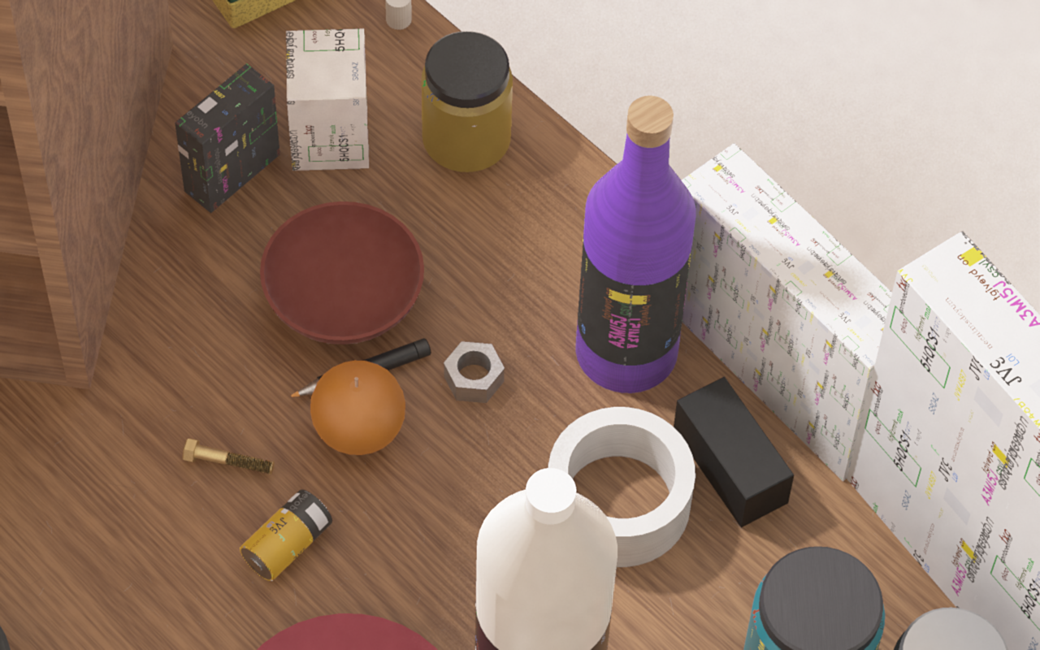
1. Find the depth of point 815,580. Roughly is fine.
Close to 197 centimeters.
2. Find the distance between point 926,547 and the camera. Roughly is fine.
The depth is 209 centimeters.
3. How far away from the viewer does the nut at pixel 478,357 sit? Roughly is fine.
The depth is 218 centimeters.
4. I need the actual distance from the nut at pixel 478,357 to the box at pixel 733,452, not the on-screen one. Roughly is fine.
I'd say 21 centimeters.
